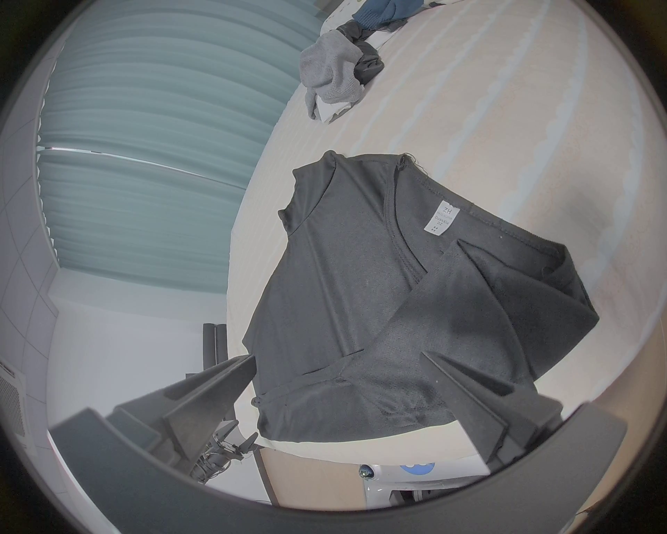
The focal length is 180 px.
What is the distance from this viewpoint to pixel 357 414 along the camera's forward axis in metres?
0.169

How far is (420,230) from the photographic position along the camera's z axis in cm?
15.8

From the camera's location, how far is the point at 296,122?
0.558 metres

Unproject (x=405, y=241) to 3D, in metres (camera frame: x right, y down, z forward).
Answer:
(0.071, -0.025, 0.170)

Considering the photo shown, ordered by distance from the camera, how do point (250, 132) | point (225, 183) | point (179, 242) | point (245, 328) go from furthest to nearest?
point (179, 242), point (225, 183), point (250, 132), point (245, 328)

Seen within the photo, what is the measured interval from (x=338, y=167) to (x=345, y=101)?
0.521 ft

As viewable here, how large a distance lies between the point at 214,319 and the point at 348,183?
262.0 cm

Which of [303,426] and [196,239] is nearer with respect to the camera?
[303,426]

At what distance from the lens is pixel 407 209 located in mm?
172

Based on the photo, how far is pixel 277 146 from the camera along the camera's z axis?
2.356 feet

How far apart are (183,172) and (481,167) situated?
1.834 metres

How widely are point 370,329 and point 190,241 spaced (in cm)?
216.5

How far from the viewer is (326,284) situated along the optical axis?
25.4 cm

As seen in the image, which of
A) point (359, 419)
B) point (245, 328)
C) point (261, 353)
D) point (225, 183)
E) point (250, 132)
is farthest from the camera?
point (225, 183)

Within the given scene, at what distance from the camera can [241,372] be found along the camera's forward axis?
76 millimetres

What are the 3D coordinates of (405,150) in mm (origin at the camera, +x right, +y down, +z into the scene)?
(85, -137, 181)

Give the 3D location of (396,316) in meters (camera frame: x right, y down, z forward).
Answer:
(0.057, 0.044, 0.153)

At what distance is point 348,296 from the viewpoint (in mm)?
218

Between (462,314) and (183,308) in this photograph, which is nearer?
(462,314)

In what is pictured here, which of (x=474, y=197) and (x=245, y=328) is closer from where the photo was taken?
(x=474, y=197)

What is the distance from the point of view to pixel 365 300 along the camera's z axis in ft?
0.644

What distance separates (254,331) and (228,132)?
1454 mm

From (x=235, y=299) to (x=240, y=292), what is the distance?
14.6cm
